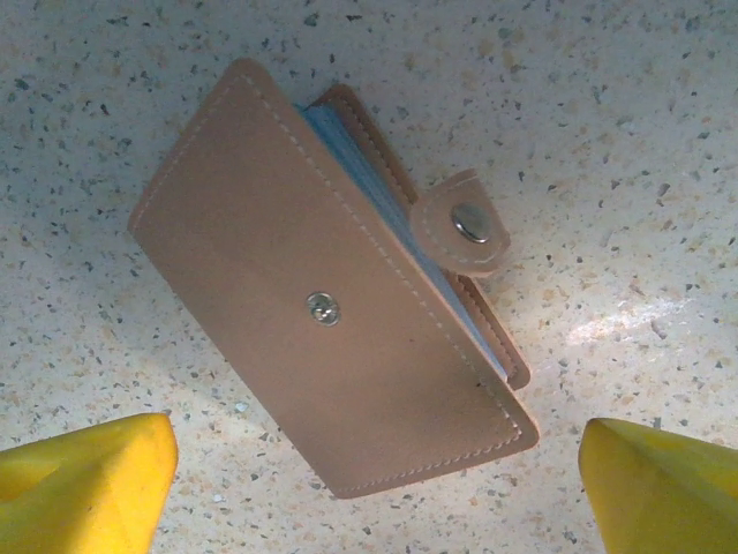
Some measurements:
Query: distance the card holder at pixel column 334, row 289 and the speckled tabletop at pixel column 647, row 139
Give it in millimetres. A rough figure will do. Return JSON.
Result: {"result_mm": 92}
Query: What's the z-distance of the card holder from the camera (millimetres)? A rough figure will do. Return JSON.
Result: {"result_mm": 105}
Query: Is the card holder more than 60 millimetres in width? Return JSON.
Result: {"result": true}
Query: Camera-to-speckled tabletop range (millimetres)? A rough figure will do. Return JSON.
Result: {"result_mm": 118}
